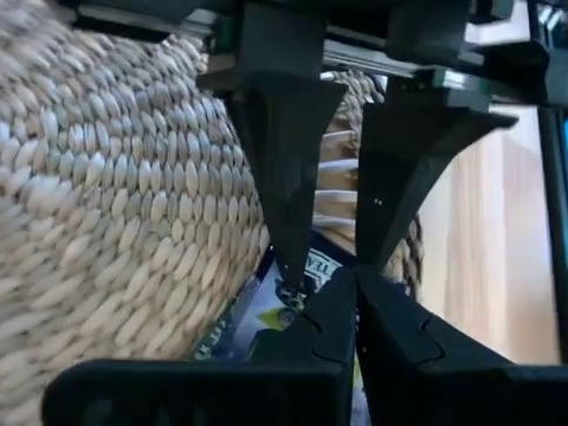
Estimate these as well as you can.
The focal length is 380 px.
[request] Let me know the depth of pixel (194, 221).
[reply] Roughly 0.145 m.
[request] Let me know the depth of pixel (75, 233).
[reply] Roughly 0.126 m.
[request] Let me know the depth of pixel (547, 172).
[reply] Roughly 0.283 m.
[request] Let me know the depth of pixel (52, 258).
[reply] Roughly 0.121 m.
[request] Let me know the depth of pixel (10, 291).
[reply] Roughly 0.113 m.
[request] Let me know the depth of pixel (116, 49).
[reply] Roughly 0.158 m.
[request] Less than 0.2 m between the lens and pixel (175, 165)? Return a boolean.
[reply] True
